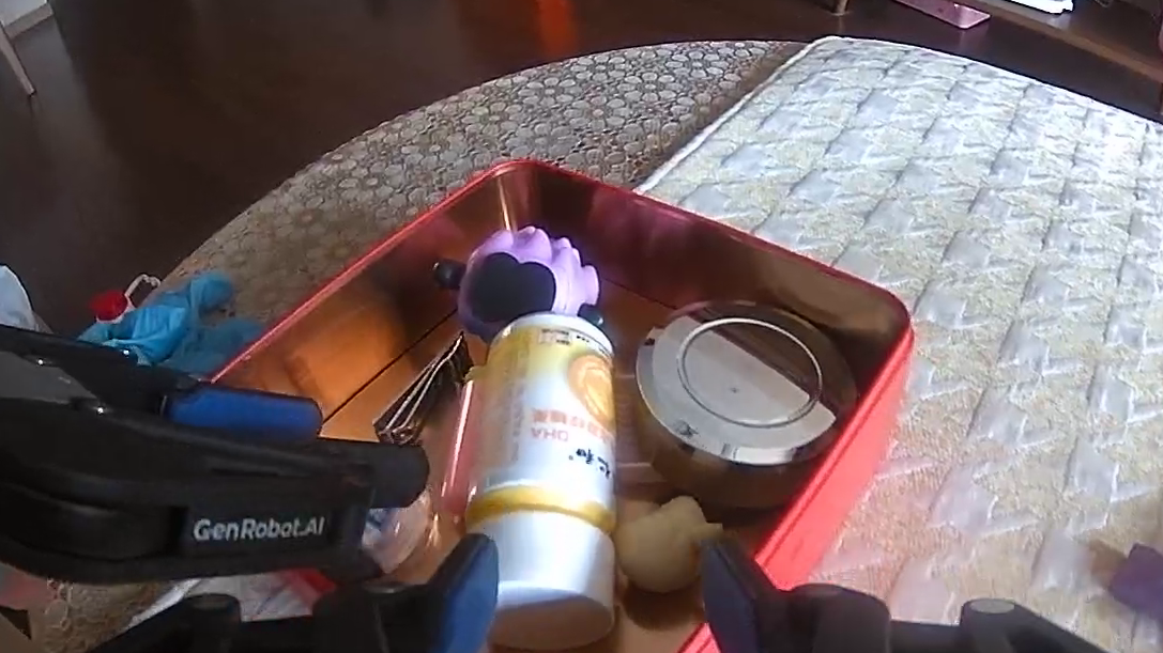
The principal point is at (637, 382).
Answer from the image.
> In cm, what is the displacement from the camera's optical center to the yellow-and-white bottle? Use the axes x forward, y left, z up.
(22.9, 1.7, -2.4)
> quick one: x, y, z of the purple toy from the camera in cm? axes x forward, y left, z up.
(28.2, 2.6, 3.1)
